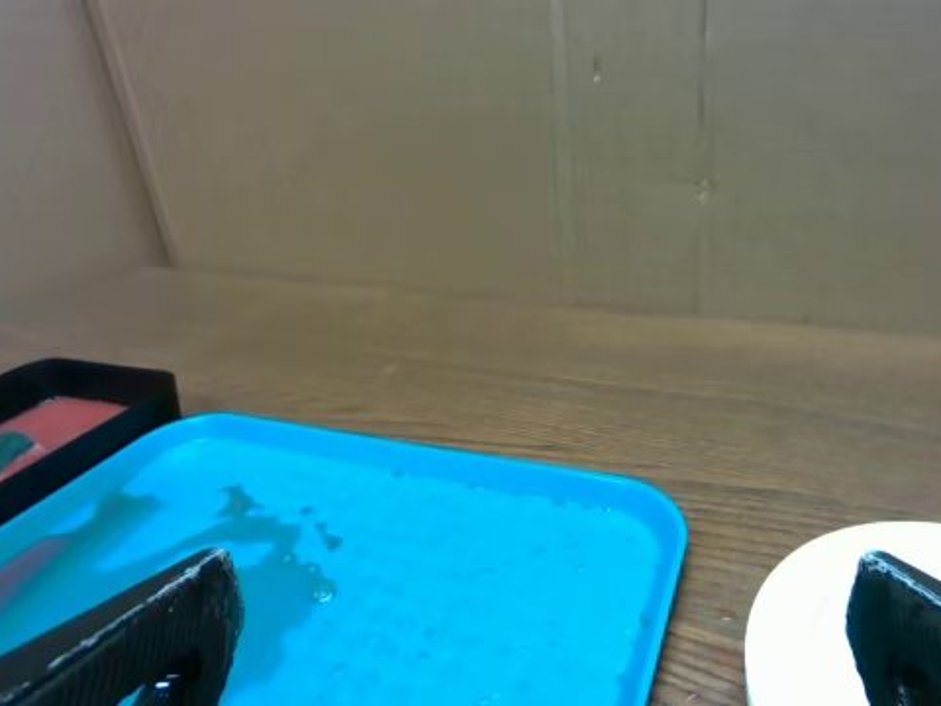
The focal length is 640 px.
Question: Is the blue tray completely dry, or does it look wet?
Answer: The blue tray looks wet, with droplets and splashes of liquid on it.

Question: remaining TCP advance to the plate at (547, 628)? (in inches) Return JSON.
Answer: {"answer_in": 6.0}

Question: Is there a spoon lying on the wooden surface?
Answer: No, there is no spoon in view on the wooden surface.

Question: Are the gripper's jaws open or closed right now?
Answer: The gripper is open, with its two dark fingers spread wide apart.

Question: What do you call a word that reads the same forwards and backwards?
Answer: A palindrome

